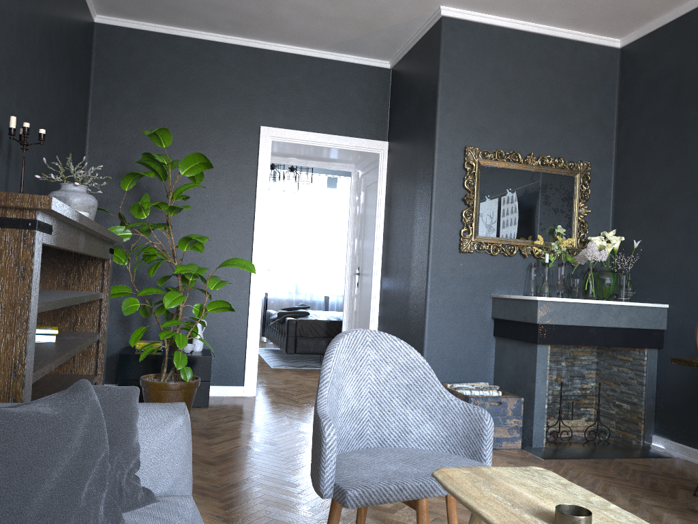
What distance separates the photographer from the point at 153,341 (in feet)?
15.4

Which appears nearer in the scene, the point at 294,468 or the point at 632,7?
the point at 294,468

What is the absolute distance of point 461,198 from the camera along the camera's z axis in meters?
4.37

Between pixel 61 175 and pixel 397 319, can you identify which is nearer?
pixel 61 175

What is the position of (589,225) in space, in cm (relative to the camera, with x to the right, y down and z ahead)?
(184, -35, 464)

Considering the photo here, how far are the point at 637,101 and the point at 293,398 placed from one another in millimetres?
3549

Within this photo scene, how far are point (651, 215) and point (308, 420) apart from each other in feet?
9.30

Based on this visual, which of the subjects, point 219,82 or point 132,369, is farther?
point 219,82

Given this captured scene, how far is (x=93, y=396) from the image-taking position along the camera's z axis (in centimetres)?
130

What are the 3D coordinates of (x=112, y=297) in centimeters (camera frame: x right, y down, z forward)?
(-158, 17, 404)

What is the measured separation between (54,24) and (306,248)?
6.40 m

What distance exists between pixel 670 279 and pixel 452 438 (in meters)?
2.73

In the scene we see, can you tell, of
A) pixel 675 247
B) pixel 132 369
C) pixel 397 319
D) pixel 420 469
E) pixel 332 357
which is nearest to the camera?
pixel 420 469

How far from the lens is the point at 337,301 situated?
9.93 metres

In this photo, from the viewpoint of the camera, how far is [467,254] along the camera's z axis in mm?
4379

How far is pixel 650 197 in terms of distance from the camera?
4.30 meters

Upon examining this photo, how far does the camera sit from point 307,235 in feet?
32.2

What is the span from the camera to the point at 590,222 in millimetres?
4645

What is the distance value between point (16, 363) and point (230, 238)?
132 inches

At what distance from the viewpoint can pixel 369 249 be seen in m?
5.85

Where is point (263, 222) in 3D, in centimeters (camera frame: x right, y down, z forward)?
(-72, -42, 510)

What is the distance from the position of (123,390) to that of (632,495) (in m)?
2.63

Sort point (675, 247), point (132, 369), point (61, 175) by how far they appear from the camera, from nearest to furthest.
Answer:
point (61, 175) < point (675, 247) < point (132, 369)
